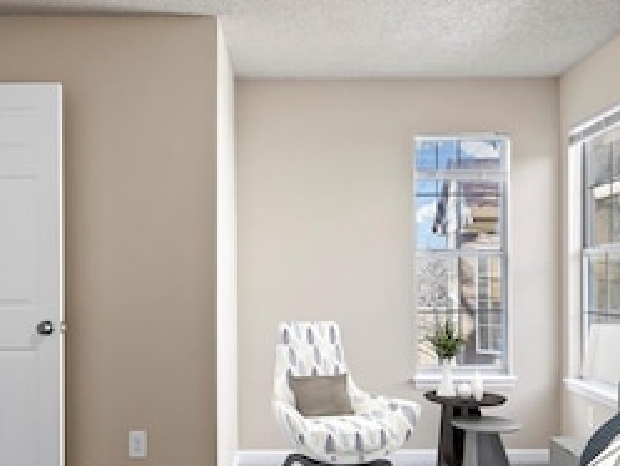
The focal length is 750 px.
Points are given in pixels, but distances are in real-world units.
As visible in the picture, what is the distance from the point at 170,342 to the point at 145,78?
4.65ft

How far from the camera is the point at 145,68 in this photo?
4052 mm

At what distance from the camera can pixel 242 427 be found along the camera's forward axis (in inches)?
202

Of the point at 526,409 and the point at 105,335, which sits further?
the point at 526,409

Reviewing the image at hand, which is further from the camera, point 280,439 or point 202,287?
point 280,439

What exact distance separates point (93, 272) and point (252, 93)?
76.2 inches

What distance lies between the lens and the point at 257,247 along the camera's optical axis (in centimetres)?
525

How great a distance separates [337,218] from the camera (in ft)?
17.3

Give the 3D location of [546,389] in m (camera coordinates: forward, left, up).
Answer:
(5.20, -1.65, -1.11)

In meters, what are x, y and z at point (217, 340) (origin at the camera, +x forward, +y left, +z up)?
(4.00, 0.50, -0.58)

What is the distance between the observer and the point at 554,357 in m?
5.22

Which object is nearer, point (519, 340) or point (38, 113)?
point (38, 113)

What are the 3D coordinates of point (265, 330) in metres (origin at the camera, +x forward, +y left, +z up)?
(5.23, 0.32, -0.69)

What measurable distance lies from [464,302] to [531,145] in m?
1.20

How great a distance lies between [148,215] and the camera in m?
4.00

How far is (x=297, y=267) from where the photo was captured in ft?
17.2

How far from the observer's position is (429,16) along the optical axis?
13.1ft

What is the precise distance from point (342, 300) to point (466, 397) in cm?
131

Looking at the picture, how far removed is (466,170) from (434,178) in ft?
0.77

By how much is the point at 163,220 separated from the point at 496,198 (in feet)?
8.26

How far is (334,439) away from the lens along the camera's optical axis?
3.96 meters
